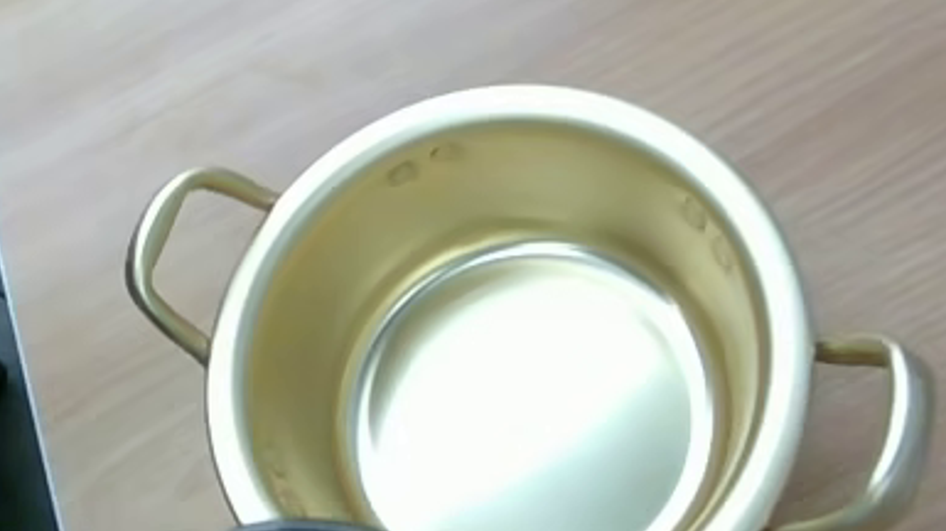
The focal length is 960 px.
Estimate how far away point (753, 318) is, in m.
0.24
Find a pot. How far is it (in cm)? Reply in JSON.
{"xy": [512, 328], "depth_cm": 32.0}
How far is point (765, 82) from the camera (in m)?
0.33
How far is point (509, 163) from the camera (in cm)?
29.8
